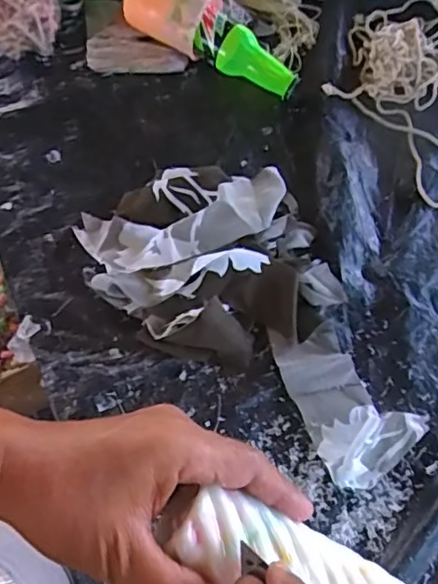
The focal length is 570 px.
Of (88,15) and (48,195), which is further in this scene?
(88,15)

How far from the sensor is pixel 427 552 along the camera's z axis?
0.47 m

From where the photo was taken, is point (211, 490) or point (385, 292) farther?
point (385, 292)

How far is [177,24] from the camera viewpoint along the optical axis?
671mm

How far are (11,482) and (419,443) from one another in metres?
0.40

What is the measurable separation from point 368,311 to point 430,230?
0.387 feet

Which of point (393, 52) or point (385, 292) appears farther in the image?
point (393, 52)

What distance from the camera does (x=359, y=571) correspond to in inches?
10.80

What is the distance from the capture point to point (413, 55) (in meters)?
0.66

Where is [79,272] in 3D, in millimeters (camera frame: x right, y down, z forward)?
(-143, -20, 595)

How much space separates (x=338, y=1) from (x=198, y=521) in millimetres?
697

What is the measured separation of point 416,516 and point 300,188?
351 millimetres

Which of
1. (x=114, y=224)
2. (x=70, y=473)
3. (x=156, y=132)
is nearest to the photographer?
(x=70, y=473)

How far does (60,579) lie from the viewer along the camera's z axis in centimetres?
46.7

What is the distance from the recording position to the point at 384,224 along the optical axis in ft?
2.00

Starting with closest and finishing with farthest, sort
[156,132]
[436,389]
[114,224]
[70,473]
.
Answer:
[70,473] → [436,389] → [114,224] → [156,132]

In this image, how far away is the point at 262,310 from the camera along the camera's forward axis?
55.7 centimetres

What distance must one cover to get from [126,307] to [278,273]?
154 mm

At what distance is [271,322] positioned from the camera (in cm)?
55.6

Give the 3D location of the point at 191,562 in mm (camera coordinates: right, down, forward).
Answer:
(-13, 122, 252)

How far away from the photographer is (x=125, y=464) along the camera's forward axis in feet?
0.81

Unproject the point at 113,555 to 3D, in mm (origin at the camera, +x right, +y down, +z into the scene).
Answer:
(-45, 112, 240)

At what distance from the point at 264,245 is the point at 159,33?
309 millimetres
